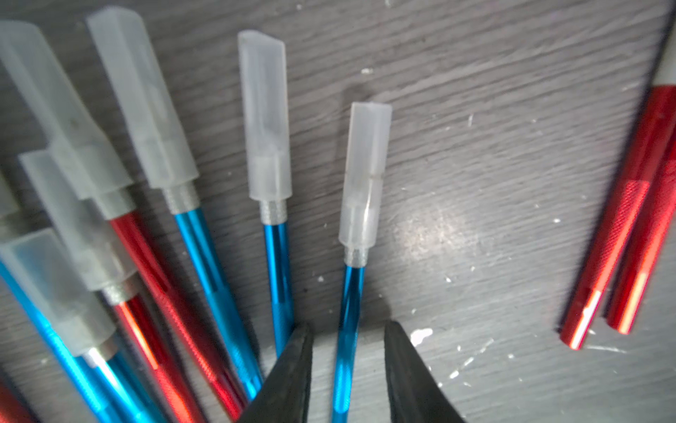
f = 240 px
The distance between the lens and the translucent protective cap at (261, 49) is 6.3 centimetres.
A grasp on the translucent protective cap at (261, 49) requires a jaw opening of about 1.2 centimetres.
